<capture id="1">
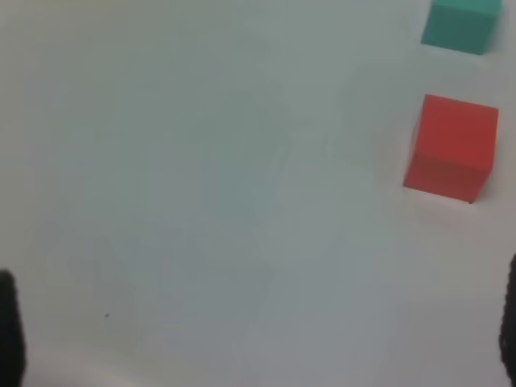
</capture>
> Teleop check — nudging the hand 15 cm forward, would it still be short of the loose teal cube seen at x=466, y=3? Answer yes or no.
Yes
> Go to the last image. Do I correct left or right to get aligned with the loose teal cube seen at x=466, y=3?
Right
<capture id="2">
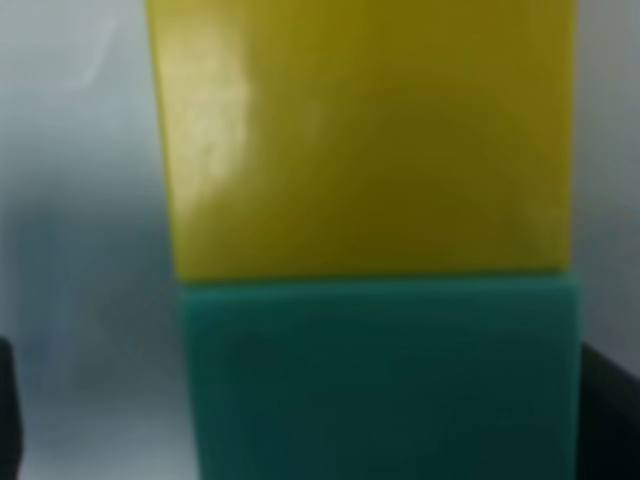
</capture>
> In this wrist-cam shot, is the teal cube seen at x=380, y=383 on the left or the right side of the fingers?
Right
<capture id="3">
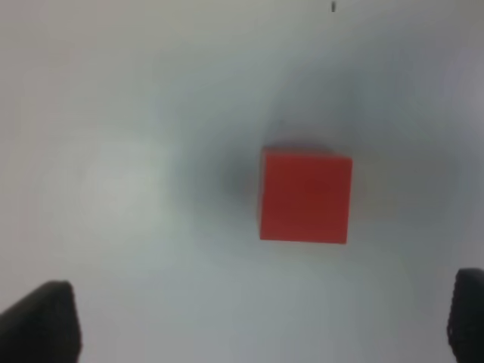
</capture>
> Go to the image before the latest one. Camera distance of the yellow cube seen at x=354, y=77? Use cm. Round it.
8 cm
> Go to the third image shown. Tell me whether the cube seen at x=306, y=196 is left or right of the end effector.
Right
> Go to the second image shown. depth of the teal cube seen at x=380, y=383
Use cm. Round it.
9 cm
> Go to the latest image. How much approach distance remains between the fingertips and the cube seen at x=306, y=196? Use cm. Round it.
8 cm
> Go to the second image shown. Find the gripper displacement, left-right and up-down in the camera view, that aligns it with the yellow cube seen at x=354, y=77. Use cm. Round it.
Right 1 cm, up 5 cm
